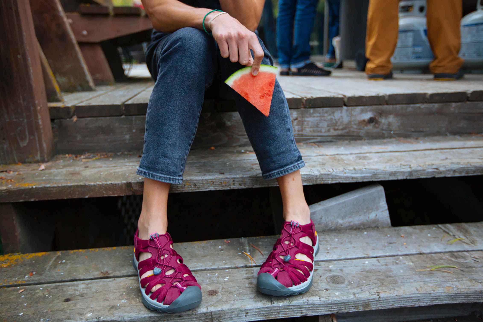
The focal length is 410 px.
What's the camera's distance to the point at x=271, y=133 (metres)? No need to be exact. Just the number.
Answer: 1.2
The burgundy sandal near x=174, y=283 and the slice of watermelon near x=255, y=86: distance (metres)? No need to be exact. Just the number.
Answer: 0.6
Judging from the image, how far is the point at x=271, y=133 from the point at x=326, y=236 (metres)? No need to be exact. Just the number.
Answer: 0.4
At what distance from the camera does the slice of watermelon appear (metres)? No need to be exact. Just the number.
Answer: 1.2
